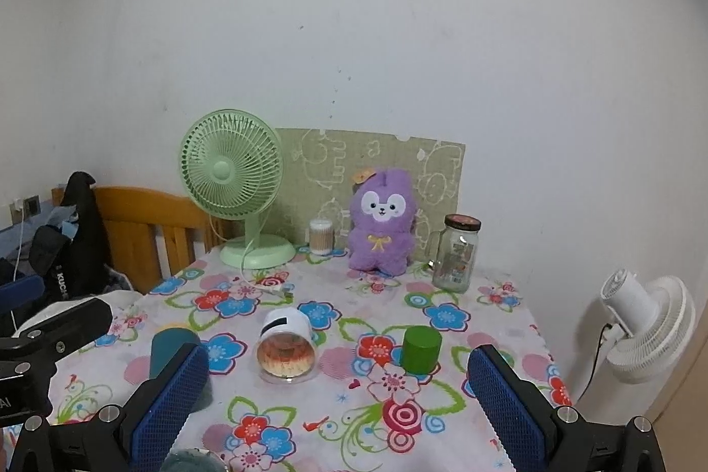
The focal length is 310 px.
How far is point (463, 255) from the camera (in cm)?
56.0
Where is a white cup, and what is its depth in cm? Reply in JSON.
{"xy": [285, 345], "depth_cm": 41.3}
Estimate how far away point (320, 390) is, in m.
0.35
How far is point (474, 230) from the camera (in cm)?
54.0
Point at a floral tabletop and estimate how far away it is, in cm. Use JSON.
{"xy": [391, 459], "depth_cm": 26.0}
